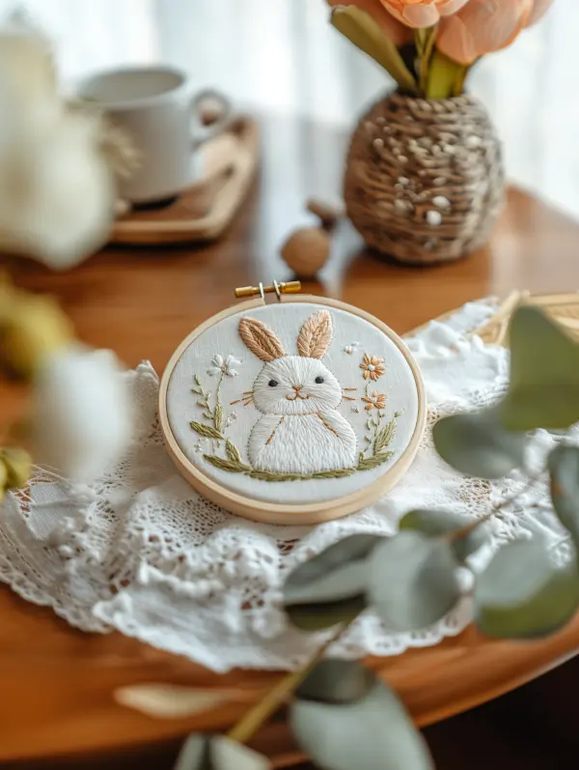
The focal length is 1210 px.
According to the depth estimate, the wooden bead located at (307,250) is 876 mm from the camera.
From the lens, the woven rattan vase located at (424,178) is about 836 mm away.
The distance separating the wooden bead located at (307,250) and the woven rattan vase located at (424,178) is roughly 100 mm.
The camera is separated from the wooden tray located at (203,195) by 984 mm.
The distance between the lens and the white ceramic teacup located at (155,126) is 892 mm.
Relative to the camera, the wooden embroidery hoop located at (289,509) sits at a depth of 652 mm.
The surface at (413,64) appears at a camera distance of 848 mm.
